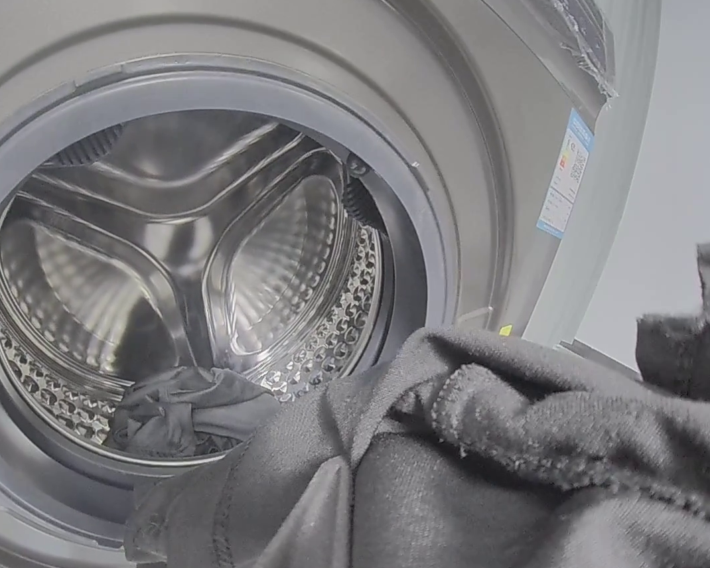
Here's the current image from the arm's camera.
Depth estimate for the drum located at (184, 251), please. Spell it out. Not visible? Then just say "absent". Sixteen inches.
